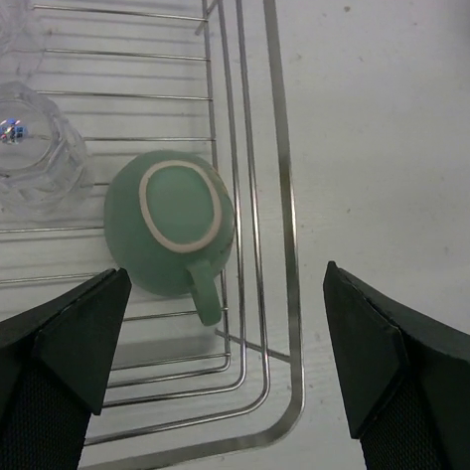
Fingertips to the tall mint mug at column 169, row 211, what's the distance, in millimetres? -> Something like 74 millimetres.
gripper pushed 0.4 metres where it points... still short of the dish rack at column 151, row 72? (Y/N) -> N
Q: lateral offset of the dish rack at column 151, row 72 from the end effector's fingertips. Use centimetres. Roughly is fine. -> About 6 centimetres left.
